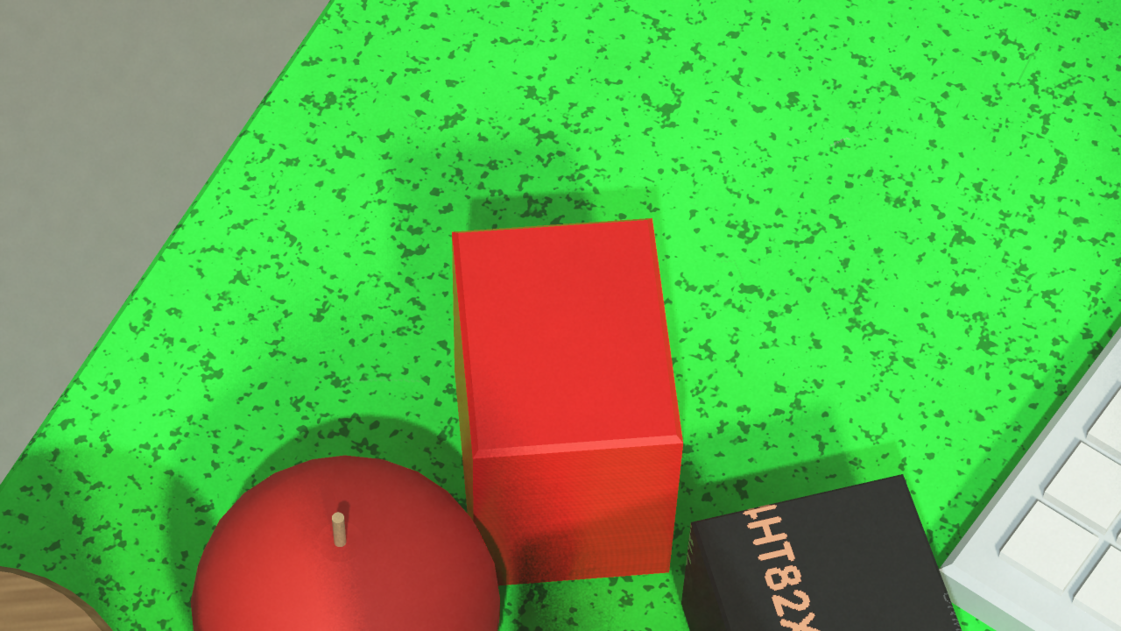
> distance from camera to the block near (567, 399), in cm? Reply in plain English.
Looks like 62.0 cm.
> how far apart the block near (567, 399) and the surface at (899, 561)
Use cm. Reply in plain English.
7.9 cm or so.
> How far does the camera sit from the surface at (1031, 193), in cm? Reply in plain English.
The depth is 72.5 cm.
> Find out if the surface at (491, 492) is farther than 100 cm from the camera
no
> What's the range from the camera to the surface at (602, 545), in cm? Reply in plain English.
Looks like 65.1 cm.
